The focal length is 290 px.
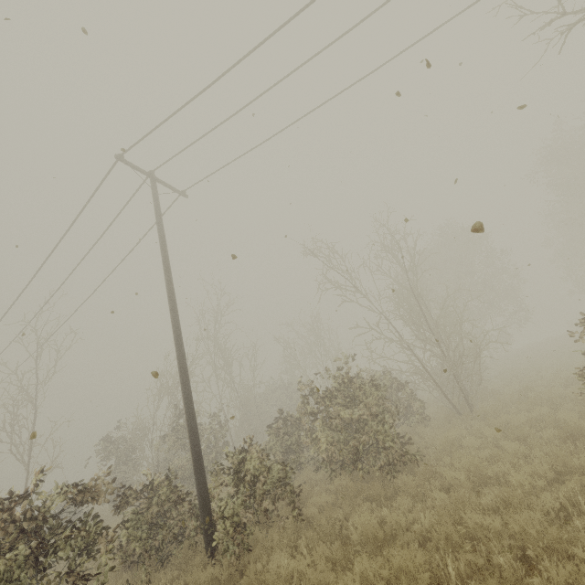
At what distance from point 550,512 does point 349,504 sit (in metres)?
4.16

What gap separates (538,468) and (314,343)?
20056mm

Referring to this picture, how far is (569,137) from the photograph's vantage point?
76.1 feet

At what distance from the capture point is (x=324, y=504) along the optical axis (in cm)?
790

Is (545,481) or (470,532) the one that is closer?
(470,532)

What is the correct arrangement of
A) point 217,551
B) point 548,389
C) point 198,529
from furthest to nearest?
point 548,389 > point 198,529 > point 217,551

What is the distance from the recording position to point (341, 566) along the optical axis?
17.0ft

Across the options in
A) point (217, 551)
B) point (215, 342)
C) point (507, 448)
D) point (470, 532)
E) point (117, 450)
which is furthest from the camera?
point (215, 342)

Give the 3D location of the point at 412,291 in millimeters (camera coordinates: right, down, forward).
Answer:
(5943, -68, 14461)

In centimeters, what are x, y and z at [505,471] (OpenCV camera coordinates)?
(458, 384, 628)

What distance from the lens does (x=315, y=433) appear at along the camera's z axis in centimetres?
985

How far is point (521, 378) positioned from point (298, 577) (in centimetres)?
1729

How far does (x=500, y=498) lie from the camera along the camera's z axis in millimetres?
5070

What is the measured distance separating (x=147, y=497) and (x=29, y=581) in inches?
122

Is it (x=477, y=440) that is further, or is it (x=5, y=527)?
(x=477, y=440)

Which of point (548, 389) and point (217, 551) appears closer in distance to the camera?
point (217, 551)

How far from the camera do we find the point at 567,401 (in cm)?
957

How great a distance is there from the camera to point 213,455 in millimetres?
14305

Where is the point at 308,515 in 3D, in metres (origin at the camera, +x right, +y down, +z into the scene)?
(0.42, 5.88, 7.69)

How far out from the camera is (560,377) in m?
12.8

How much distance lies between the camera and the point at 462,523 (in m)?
5.27
